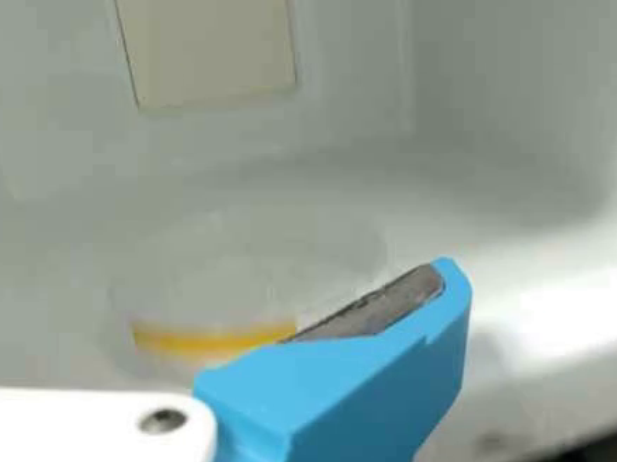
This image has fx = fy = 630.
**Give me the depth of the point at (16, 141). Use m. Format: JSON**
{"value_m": 0.365}

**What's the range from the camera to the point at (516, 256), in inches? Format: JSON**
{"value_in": 9.7}

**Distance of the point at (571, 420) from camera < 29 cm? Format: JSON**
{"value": true}

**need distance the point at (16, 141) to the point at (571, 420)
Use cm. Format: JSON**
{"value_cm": 31.6}

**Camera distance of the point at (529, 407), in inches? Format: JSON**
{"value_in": 7.4}

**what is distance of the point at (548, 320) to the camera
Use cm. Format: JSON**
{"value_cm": 20.1}

